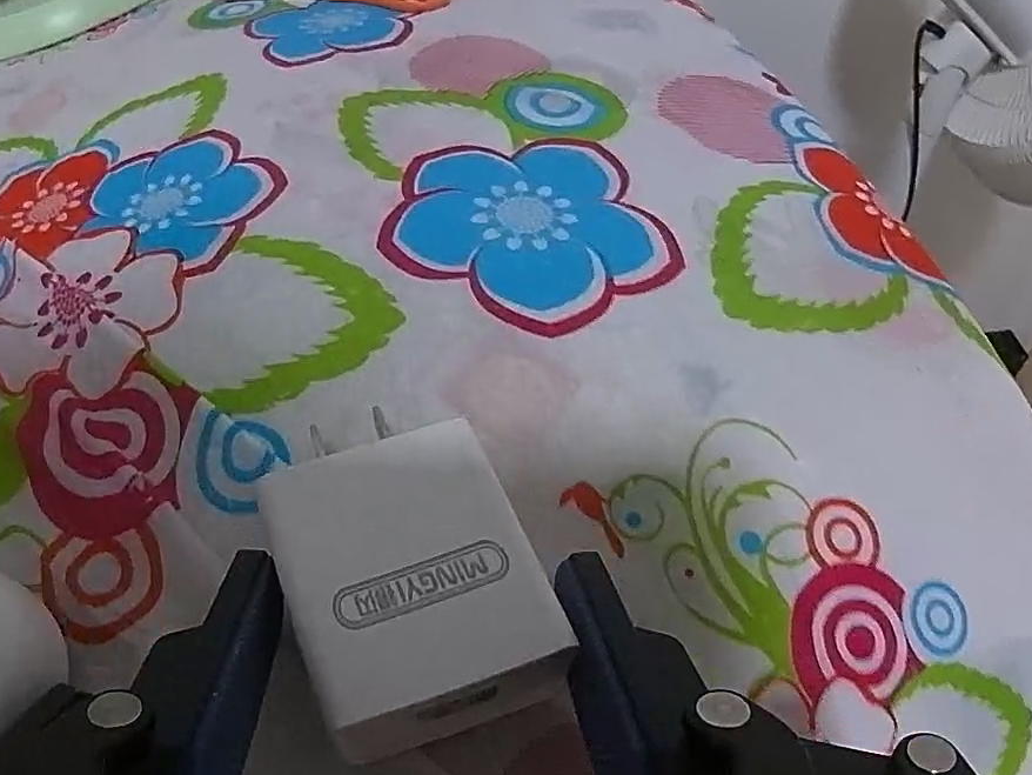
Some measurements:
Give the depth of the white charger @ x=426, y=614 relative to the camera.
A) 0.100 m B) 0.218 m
A
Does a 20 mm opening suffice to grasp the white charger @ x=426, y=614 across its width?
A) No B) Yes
A
